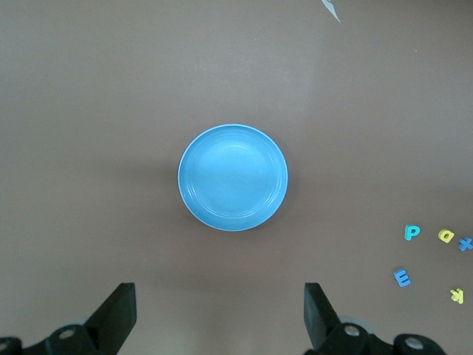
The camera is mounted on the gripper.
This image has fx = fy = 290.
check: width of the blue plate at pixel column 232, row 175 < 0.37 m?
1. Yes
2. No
1. Yes

